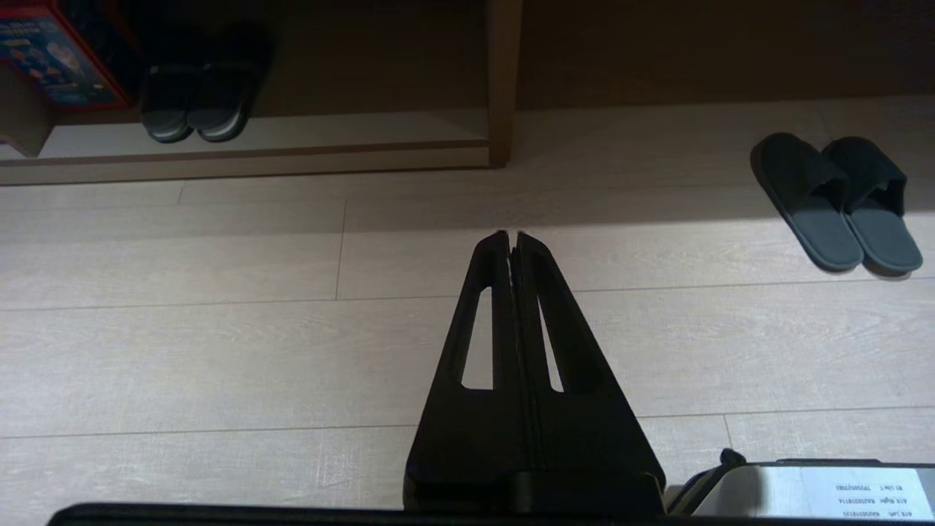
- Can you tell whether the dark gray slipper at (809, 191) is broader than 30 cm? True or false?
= false
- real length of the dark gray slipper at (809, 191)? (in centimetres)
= 26.8
